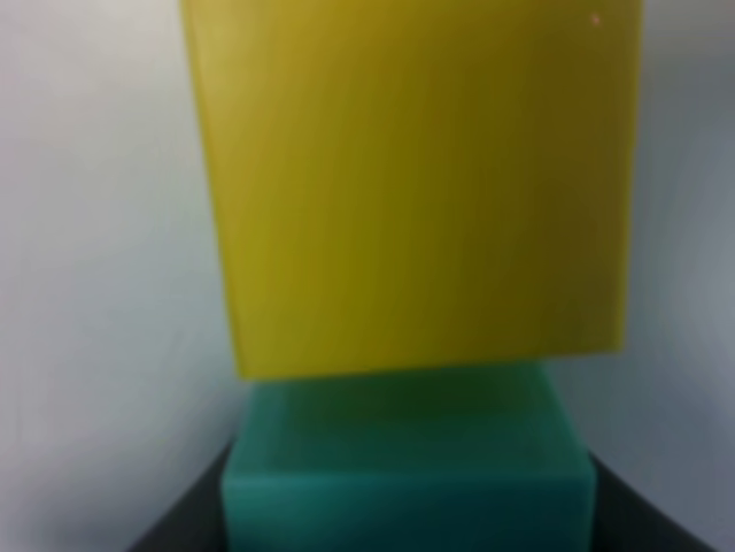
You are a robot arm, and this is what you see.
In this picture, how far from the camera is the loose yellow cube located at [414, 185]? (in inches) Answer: Somewhere near 3.1 inches.
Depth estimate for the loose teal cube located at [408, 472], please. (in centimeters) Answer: It's roughly 8.4 centimeters from the lens.
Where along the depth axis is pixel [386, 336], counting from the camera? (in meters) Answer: Pixel [386, 336] sits about 0.084 meters away.
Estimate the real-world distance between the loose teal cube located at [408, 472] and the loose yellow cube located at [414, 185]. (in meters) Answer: About 0.034 meters, straight-line.
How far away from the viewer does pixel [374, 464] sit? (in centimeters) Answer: 8.5 centimeters, roughly.
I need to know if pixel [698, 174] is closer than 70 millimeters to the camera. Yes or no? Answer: No
